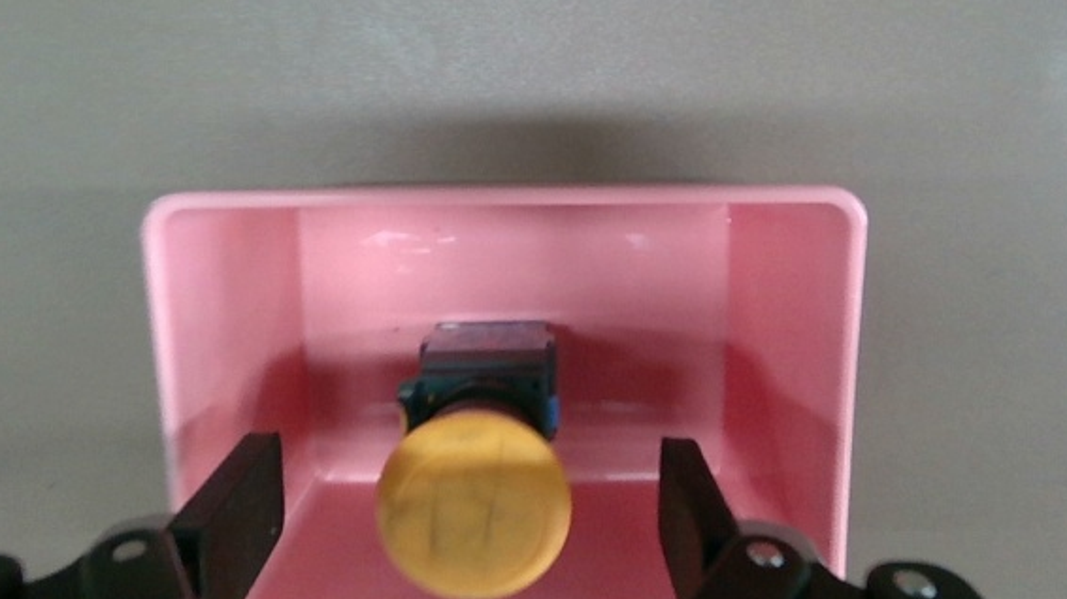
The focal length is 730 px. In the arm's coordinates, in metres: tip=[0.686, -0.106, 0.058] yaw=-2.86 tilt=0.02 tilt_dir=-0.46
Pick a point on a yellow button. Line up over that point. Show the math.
Yellow button: pixel (477, 507)
Going straight down, the gripper lands at: (477, 464)
Error right in the image ≈ 0.002 m
Error up in the image ≈ 0.003 m
Image right, in the arm's axes = (cos(yaw), sin(yaw)) = (cos(-2.86), sin(-2.86)) = (-0.961, -0.278)
Image up, in the arm's axes = (-sin(yaw), cos(yaw)) = (0.278, -0.961)
Move = error right × image right + error up × image up = 0.002 × (-0.961, -0.278) + 0.003 × (0.278, -0.961) = (-0.001, -0.003) m
Goal = tip + move = (0.686, -0.106) + (-0.001, -0.003) = (0.685, -0.109) m
Length of the move = √((-0.001)² + (-0.003)²) = 0.003 m
Lined up before moving (within 0.02 m)? 0.003 < 0.02, so yes
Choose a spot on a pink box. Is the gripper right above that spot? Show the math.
Pink box: pixel (221, 311)
Going straight down, the gripper lands at: (477, 464)
Error right in the image ≈ -0.059 m
Error up in the image ≈ 0.035 m
Image right, in the arm's axes = (cos(yaw), sin(yaw)) = (cos(-2.86), sin(-2.86)) = (-0.961, -0.278)
Image up, in the arm's axes = (-sin(yaw), cos(yaw)) = (0.278, -0.961)
Move = error right × image right + error up × image up = -0.059 × (-0.961, -0.278) + 0.035 × (0.278, -0.961) = (0.066, -0.017) m
Goal = tip + move = (0.686, -0.106) + (0.066, -0.017) = (0.752, -0.123) m
Length of the move = √(0.066² + (-0.017)²) = 0.068 m
Lined up (within 0.02 m)? 0.068 ≥ 0.02, so no
